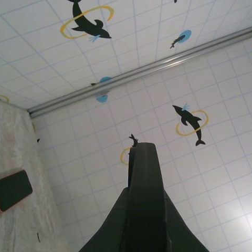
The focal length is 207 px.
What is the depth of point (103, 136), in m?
0.798
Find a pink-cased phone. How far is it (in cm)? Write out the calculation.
Pixel: (9, 191)
Edge pixels: (4, 177), (15, 204)
Size in the image = √((15 − 4)² + (204 − 177)²) = 29 px
Real size ≈ 7.2 cm
Depth = focal length × real size ÷ size in the image = 207 × 7.2 ÷ 29 = 51.4 cm
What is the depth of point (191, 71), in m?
0.818
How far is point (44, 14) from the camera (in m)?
0.399
